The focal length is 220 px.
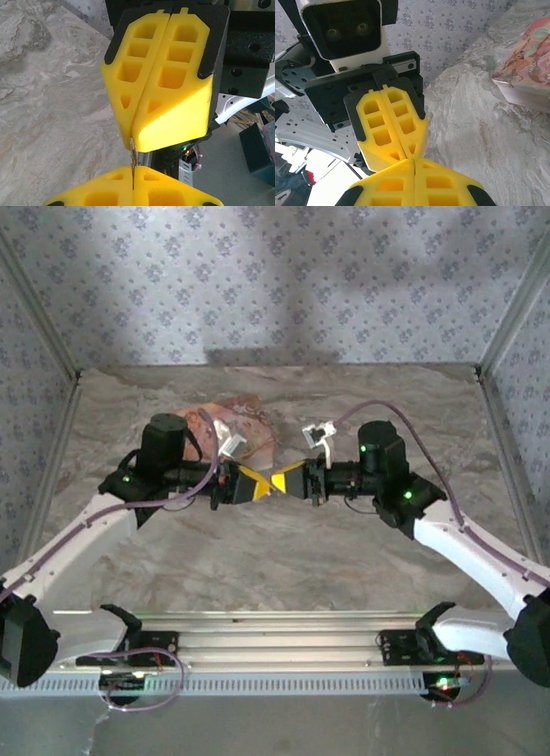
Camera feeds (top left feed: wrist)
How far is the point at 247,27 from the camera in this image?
12.3 centimetres

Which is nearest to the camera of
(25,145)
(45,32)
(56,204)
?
(56,204)

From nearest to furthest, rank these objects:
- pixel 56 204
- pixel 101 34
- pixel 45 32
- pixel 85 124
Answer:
pixel 56 204
pixel 85 124
pixel 45 32
pixel 101 34

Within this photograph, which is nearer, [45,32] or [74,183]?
[74,183]

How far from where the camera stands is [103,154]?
0.421m

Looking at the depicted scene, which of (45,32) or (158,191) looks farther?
(45,32)

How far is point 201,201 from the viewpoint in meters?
0.065

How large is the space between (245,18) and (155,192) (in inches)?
4.19

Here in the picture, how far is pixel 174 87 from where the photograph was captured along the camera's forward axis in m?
0.096

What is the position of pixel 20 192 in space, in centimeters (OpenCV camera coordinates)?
(-16.1, 12.4, 30.2)

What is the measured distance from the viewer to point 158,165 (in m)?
0.485

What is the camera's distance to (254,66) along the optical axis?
0.130 meters

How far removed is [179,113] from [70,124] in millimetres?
358

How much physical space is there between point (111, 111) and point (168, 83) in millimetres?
411

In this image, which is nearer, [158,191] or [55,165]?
[158,191]

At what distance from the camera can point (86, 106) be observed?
1.528 feet

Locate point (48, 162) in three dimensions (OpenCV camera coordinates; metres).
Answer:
(-0.141, 0.094, 0.350)

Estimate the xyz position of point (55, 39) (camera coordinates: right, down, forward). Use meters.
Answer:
(-0.200, -0.155, 0.528)

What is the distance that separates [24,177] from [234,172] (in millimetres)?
568

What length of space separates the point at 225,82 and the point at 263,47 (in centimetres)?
3.0

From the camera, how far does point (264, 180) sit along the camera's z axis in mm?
722

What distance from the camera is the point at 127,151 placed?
1.514 feet
